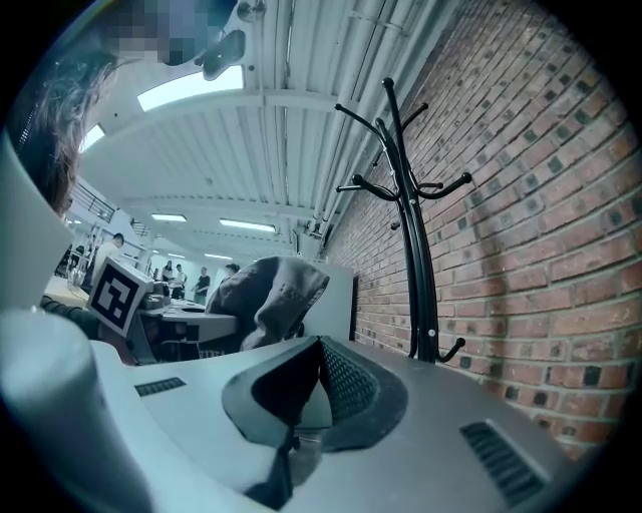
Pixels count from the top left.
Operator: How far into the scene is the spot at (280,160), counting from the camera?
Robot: about 1834 mm
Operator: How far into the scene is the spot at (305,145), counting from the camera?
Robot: about 1603 mm
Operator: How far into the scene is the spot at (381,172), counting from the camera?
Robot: about 1145 mm
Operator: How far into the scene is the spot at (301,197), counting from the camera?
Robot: about 2563 mm
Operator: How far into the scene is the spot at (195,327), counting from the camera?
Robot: about 138 mm
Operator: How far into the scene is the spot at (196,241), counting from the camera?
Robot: about 3416 mm
